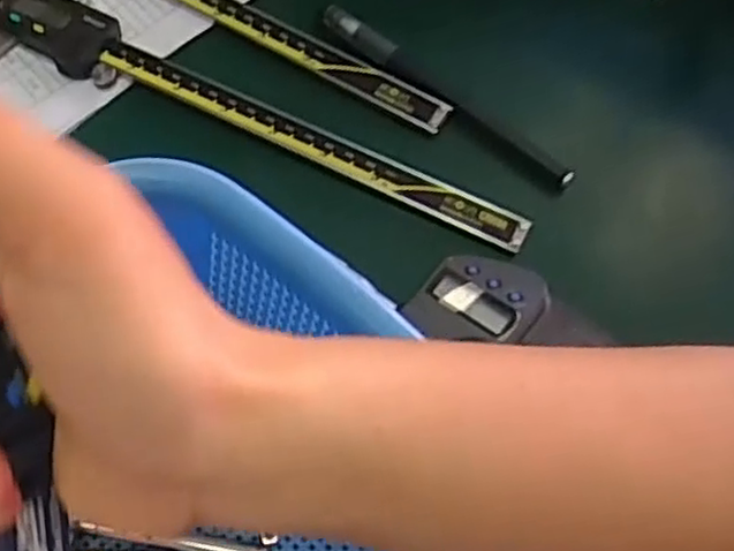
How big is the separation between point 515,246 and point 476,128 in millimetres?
60

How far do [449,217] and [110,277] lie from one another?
0.24m

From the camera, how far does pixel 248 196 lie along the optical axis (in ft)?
0.90

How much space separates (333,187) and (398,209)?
1.21 inches

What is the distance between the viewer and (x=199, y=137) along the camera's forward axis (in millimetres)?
381

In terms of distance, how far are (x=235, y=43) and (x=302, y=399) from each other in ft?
0.90

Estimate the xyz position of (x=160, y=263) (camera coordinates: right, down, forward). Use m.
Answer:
(-0.039, -0.002, 0.147)

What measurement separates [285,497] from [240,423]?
2.7 cm

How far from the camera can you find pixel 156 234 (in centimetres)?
15.1

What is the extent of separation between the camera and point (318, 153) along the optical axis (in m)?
0.37

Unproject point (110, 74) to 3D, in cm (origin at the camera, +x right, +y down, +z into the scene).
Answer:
(-12.3, -9.5, 37.4)

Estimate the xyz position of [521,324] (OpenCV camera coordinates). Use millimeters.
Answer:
(56, 20, 329)

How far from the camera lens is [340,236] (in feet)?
1.23

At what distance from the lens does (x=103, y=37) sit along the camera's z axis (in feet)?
1.24

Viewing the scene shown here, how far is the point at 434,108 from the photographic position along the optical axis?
1.252 feet

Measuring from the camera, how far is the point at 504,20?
48.4 centimetres

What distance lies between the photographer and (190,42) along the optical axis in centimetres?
39.2
